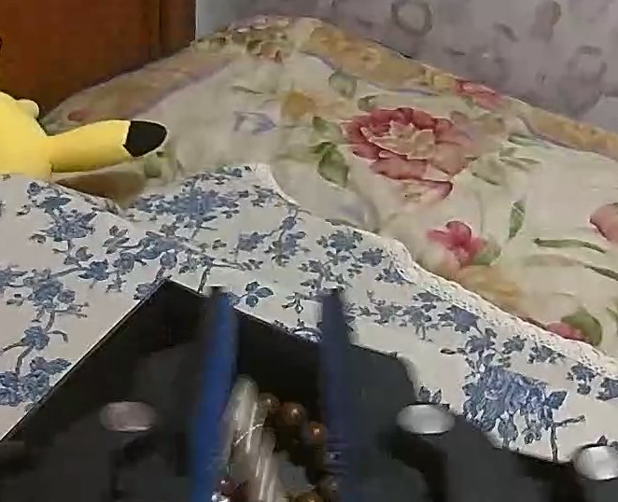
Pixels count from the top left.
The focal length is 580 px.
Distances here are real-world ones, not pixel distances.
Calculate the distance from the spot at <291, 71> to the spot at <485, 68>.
The distance is about 101.4 centimetres.
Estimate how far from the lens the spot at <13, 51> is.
90.5 centimetres from the camera.
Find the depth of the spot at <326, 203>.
Looks like 89.1 centimetres.
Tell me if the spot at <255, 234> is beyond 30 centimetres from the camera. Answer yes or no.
Yes.
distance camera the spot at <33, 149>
I'd say 63.4 centimetres.
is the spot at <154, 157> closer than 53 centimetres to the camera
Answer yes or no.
No.
